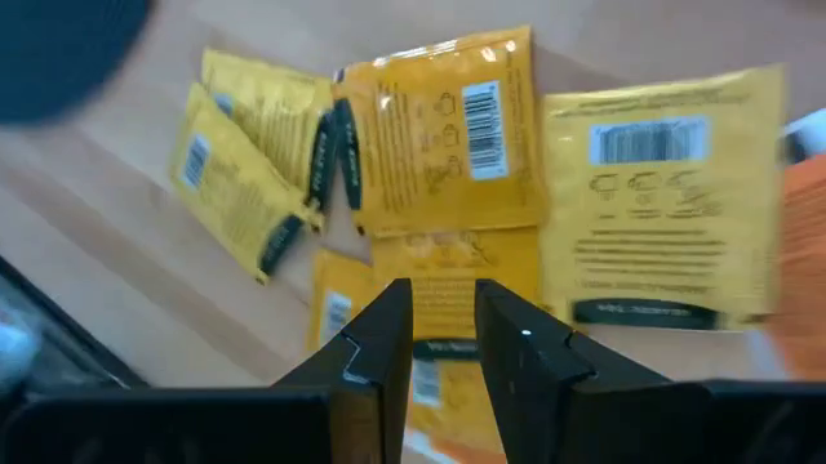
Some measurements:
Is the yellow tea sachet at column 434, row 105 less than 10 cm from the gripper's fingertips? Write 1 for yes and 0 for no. 1
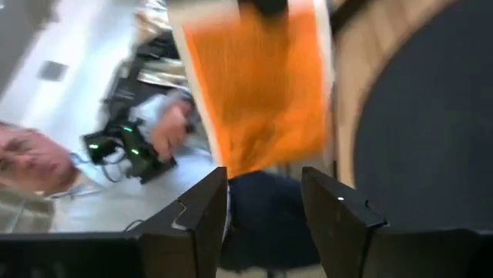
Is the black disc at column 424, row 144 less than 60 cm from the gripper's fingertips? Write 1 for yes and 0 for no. 1
